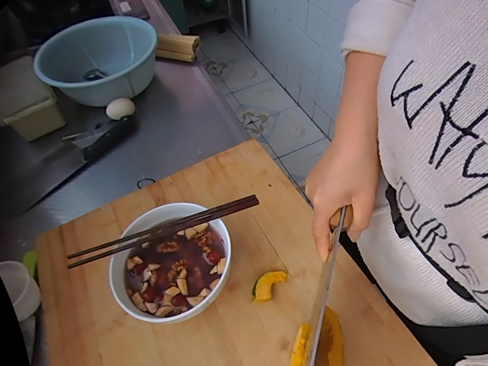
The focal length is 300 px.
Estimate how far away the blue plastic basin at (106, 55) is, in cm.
67.4
